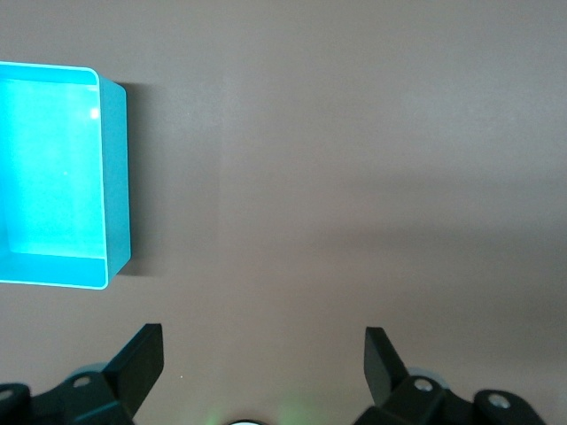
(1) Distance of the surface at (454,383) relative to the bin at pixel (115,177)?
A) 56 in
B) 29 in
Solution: B
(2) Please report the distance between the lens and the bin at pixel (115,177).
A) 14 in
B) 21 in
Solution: B
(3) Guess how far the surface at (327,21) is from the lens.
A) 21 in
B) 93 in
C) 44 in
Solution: A
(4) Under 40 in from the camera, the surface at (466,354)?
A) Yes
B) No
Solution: A
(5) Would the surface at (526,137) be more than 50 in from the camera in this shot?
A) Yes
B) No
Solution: B
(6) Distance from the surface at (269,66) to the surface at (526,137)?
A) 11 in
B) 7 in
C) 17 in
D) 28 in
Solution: C
